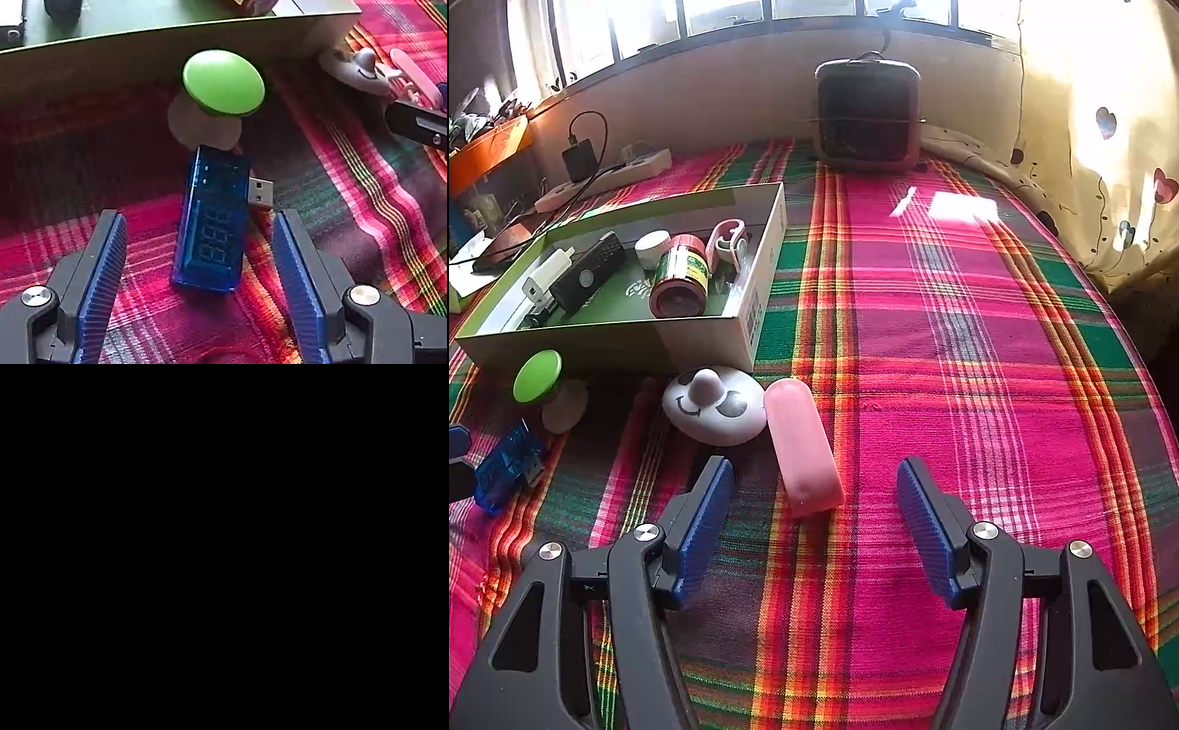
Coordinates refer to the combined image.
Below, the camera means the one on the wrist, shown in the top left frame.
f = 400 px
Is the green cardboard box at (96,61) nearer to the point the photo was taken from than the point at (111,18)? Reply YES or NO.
YES

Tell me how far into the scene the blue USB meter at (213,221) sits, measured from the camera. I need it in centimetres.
approximately 14 cm

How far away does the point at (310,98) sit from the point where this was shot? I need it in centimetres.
approximately 20 cm

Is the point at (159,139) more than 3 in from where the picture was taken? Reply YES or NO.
YES

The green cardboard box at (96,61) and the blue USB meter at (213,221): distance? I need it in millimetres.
approximately 75 mm

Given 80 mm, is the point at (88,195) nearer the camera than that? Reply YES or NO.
NO

